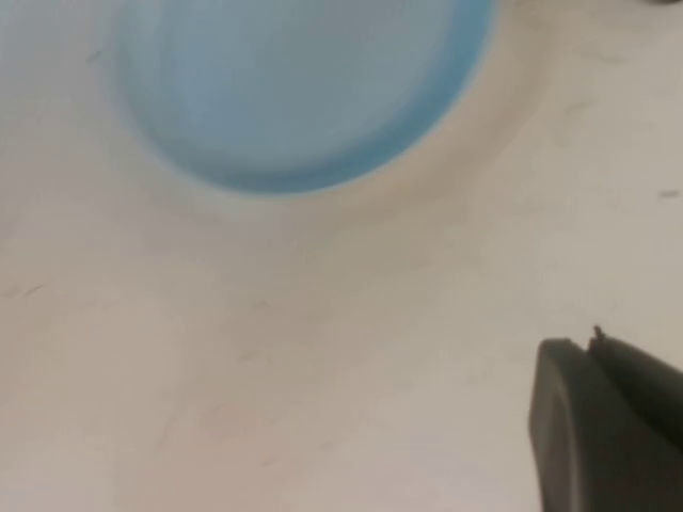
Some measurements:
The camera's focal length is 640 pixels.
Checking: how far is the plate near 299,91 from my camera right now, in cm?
It's about 34 cm away.

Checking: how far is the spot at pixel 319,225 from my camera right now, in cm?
It's about 32 cm away.

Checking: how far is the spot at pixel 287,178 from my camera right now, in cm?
It's about 33 cm away.

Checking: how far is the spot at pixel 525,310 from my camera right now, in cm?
It's about 30 cm away.

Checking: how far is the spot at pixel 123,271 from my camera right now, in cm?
It's about 33 cm away.

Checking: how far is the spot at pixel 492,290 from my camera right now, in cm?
It's about 30 cm away.

